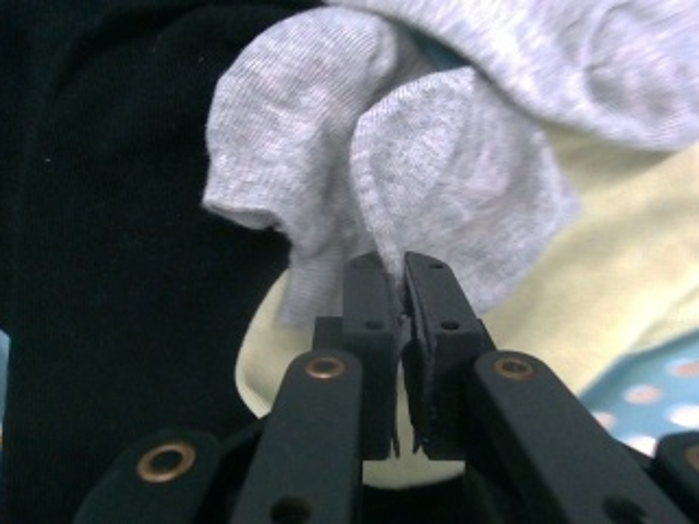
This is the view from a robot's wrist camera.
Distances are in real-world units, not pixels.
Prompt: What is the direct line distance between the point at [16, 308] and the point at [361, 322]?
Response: 91 millimeters.

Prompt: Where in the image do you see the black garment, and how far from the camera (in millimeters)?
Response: [81, 328], 119 millimeters

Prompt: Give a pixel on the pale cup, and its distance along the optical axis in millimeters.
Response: Pale cup not found.

